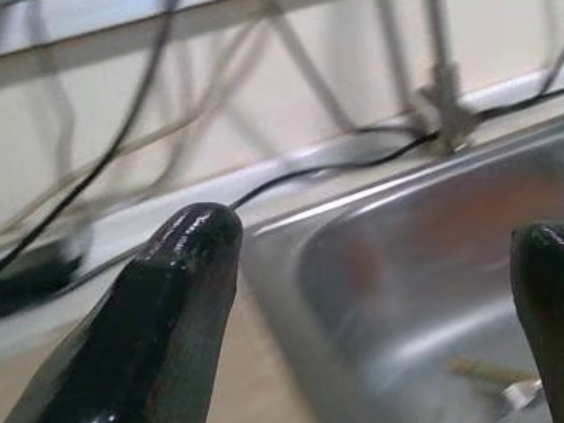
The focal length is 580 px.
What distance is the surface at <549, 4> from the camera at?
632mm.
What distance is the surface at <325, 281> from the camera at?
496mm.
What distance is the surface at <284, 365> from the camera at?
344mm.
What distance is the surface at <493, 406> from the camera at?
495mm.
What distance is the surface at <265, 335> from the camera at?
378mm.
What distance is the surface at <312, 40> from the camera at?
576mm.
